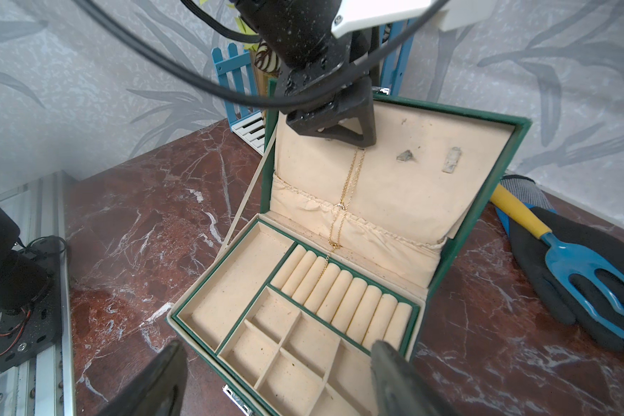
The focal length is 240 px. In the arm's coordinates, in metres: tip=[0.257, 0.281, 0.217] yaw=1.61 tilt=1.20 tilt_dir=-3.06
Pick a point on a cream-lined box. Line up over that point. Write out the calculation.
Cream-lined box: at (282, 316)
Spot straight below the gripper: (299, 405)
Gap right in the image ≈ -0.016 m
Gap up in the image ≈ 0.075 m
Image right, in the arm's axes = (cos(yaw), sin(yaw)) = (cos(1.61), sin(1.61)) = (-0.039, 0.999)
Image up, in the arm's axes = (-sin(yaw), cos(yaw)) = (-0.999, -0.039)
Move = gap right × image right + gap up × image up = -0.016 × (-0.039, 0.999) + 0.075 × (-0.999, -0.039) = (-0.074, -0.019) m
Goal = tip + move = (0.257, 0.281) + (-0.074, -0.019) = (0.183, 0.262) m
Length of the move = √((-0.074)² + (-0.019)²) = 0.076 m
Lined up before moving (within 0.02 m)? 0.076 ≥ 0.02, so no
